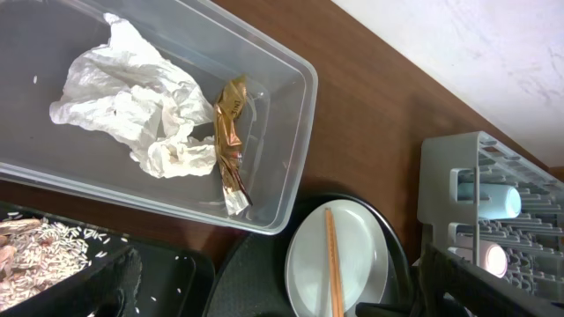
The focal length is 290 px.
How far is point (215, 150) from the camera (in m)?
0.32
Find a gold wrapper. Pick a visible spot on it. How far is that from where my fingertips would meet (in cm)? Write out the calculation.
Where the fingertips would meet: pixel (279, 260), depth ≈ 9.5 cm
Gold wrapper: pixel (232, 99), depth ≈ 33.0 cm
Ahead = object depth − fingertip depth = 33.0 − 9.5 = 23.5 cm
Right of the fingertips ≈ -5.7 cm
Down from the fingertips ≈ -10.2 cm
Total distance = √(ahead² + right² + down²) = √(23.5² + (-5.7)² + (-10.2)²) = 26.2 cm
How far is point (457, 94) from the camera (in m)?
0.67
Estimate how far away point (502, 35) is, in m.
0.49
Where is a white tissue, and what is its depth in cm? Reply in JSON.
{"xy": [128, 92], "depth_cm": 26.2}
